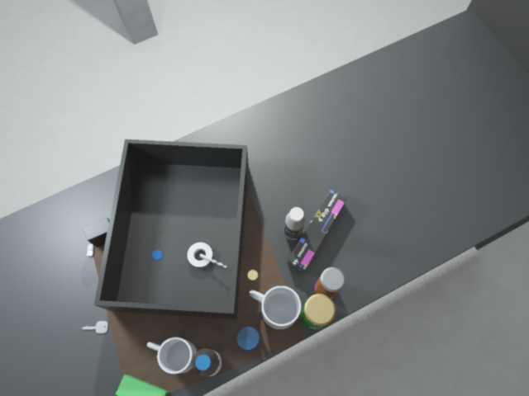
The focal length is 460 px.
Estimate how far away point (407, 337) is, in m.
1.874
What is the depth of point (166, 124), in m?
2.221
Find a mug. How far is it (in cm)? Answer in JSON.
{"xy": [278, 306], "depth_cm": 109.3}
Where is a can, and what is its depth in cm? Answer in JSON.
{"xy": [317, 312], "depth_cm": 97.5}
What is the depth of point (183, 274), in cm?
112.1
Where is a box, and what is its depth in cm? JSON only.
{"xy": [97, 232], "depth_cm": 109.1}
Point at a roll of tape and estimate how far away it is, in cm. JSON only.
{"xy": [197, 248], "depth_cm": 112.4}
